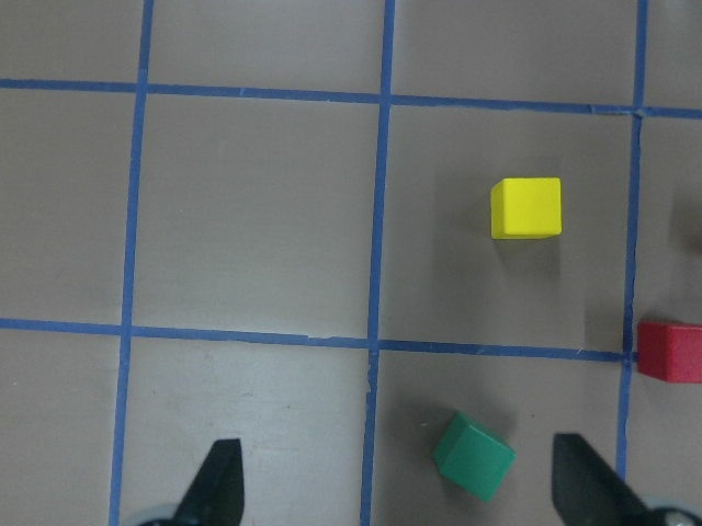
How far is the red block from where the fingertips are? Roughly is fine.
38 cm
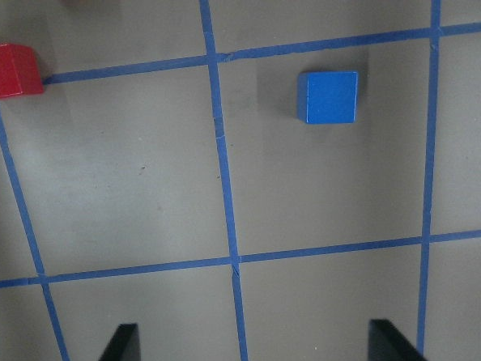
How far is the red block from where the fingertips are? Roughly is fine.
35 cm
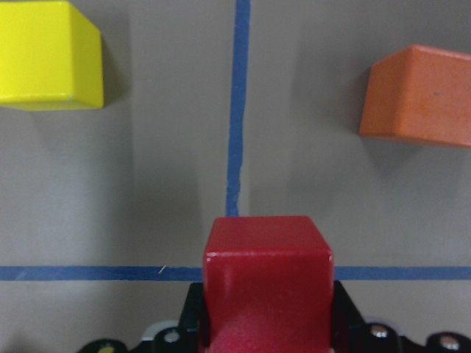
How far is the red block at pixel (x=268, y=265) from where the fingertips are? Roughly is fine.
4 cm
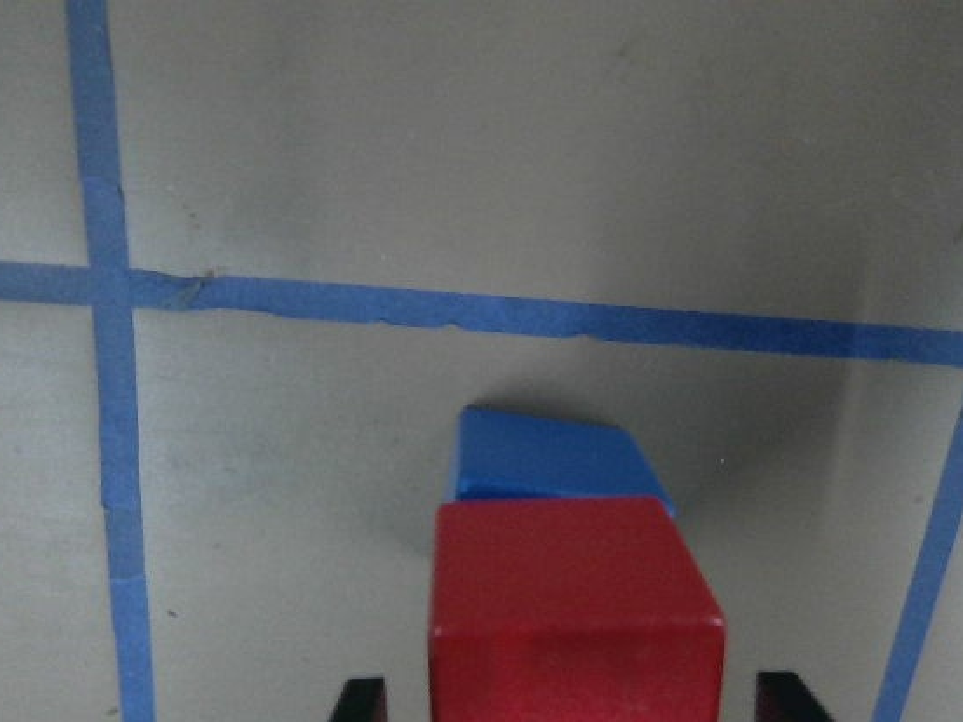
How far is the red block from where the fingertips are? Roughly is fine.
4 cm
